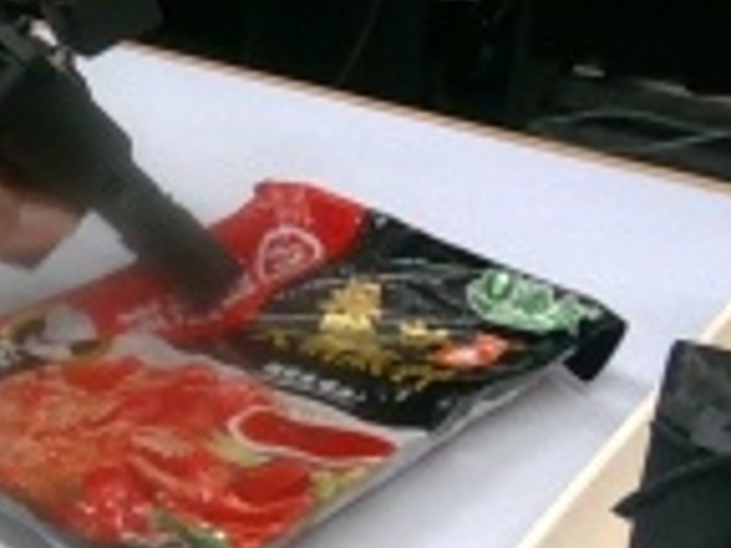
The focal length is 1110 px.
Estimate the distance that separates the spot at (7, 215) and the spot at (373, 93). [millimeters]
About 1508 mm
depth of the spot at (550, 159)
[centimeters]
About 56.1 cm
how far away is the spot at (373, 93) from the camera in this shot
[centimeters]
About 181.2 cm
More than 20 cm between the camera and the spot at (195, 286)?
Yes
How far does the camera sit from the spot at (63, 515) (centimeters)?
About 28.0 cm
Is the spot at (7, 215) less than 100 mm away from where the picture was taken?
No
